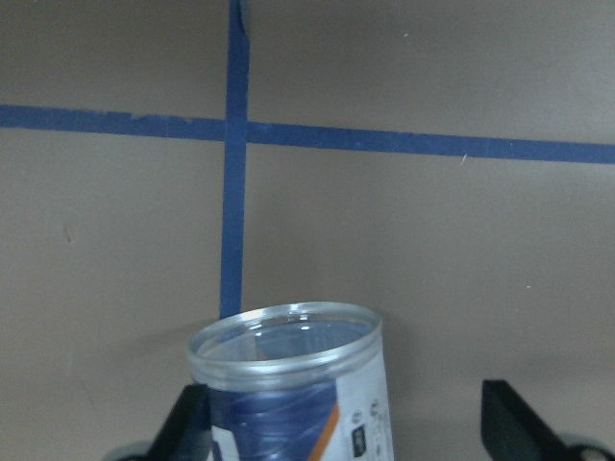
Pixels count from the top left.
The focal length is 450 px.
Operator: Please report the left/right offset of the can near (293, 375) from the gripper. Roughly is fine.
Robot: Left 2 cm
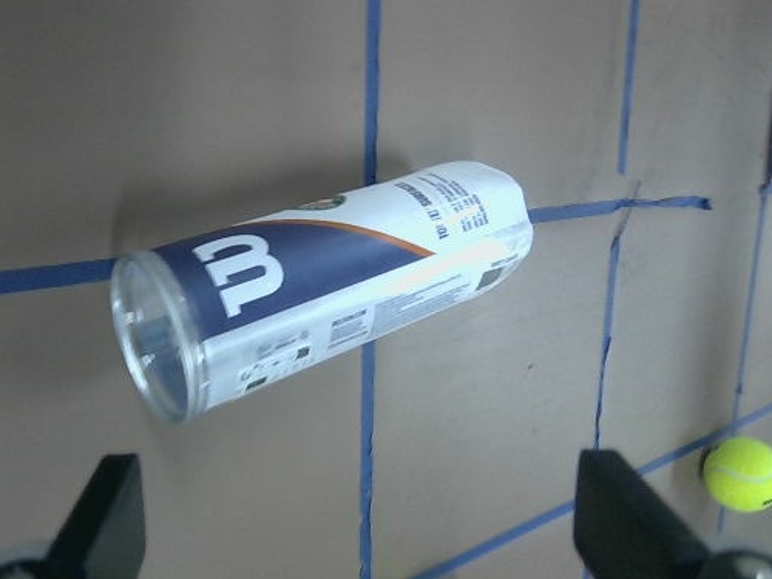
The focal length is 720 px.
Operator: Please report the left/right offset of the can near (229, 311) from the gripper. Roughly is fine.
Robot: Left 4 cm
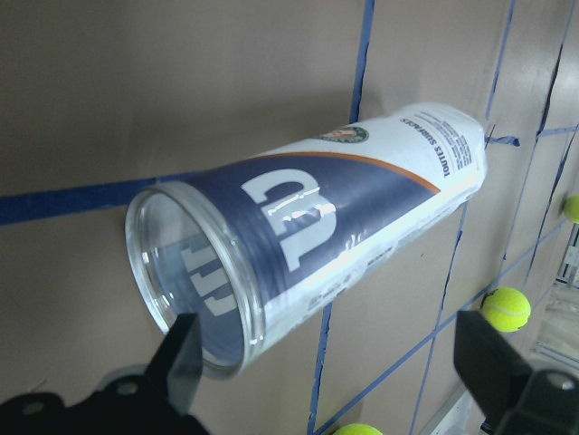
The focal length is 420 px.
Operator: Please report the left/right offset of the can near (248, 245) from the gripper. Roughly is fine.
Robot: Left 3 cm
